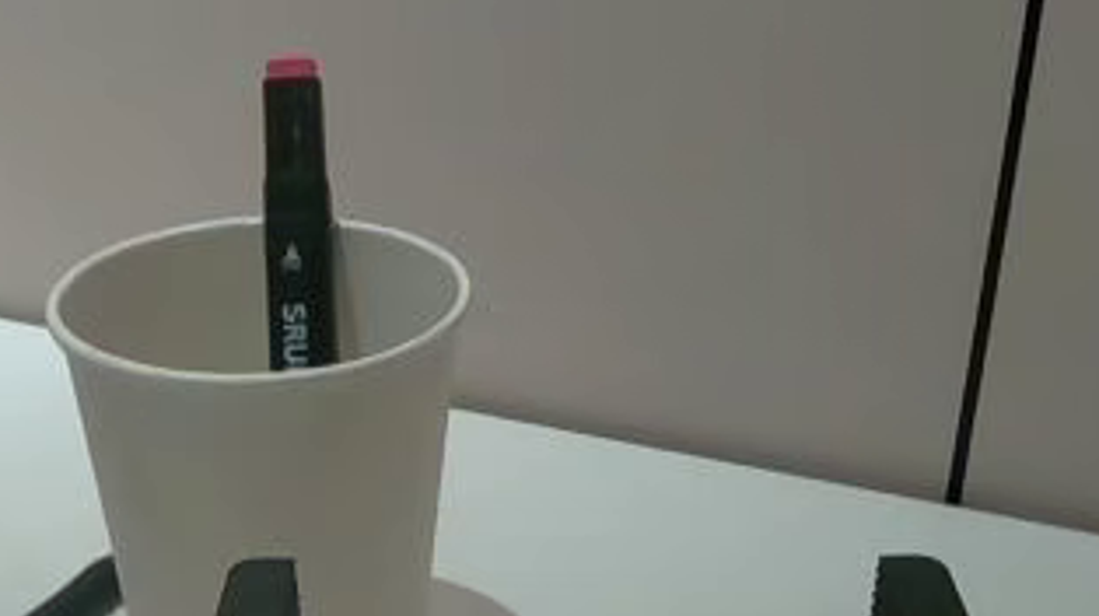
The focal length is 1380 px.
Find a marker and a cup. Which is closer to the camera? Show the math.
Marker: pixel (295, 190), depth ≈ 31.4 cm
Cup: pixel (225, 460), depth ≈ 26.1 cm
Comparison: 26.1 < 31.4
Answer: cup
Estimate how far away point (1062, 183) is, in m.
0.386
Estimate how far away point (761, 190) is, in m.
0.418
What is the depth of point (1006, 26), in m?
0.375
